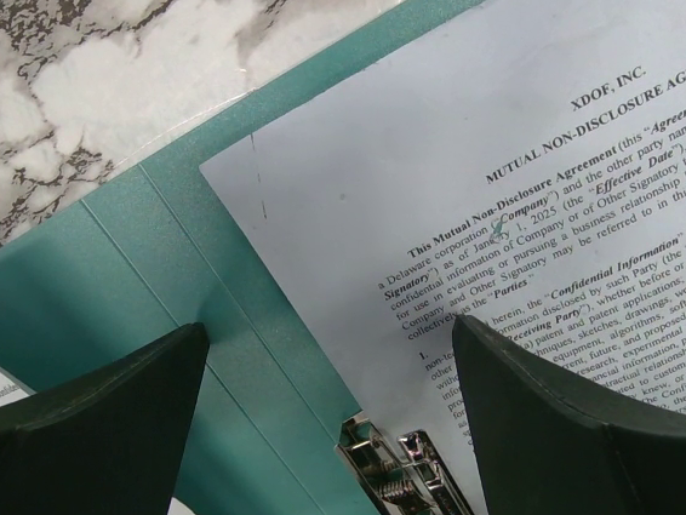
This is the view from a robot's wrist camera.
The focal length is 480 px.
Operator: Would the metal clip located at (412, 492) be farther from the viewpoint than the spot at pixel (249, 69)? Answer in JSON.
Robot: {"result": true}
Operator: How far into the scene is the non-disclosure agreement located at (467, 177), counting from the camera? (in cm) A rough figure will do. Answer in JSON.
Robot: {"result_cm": 13}
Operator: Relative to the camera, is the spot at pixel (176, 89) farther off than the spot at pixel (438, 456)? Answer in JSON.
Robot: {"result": false}
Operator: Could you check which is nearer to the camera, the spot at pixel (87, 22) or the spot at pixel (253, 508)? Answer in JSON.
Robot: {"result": "spot at pixel (87, 22)"}
